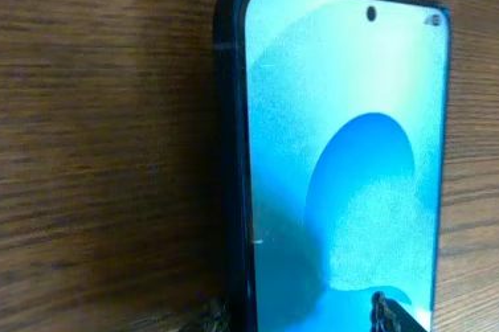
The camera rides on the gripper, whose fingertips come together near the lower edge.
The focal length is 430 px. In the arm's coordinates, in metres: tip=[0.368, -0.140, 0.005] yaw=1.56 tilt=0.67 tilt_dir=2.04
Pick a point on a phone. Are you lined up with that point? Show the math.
Phone: at (334, 49)
Going straight down, the gripper lands at: (287, 311)
Offset right in the picture ≈ 0.011 m
Offset up in the picture ≈ 0.060 m
Picture right, in the arm's axes = (cos(yaw), sin(yaw)) = (cos(1.56), sin(1.56)) = (0.011, 1.000)
Picture up, in the arm's axes = (-sin(yaw), cos(yaw)) = (-1.000, 0.011)
Move = offset right * picture right + offset up * picture up = 0.011 * (0.011, 1.000) + 0.060 * (-1.000, 0.011) = (-0.060, 0.012) m
Target = tip + move = (0.368, -0.140) + (-0.060, 0.012) = (0.308, -0.128) m
Distance to move = sqrt((-0.060)^2 + 0.012^2) = 0.061 m
Lined up (within 0.02 m)? 0.061 >= 0.02, so no
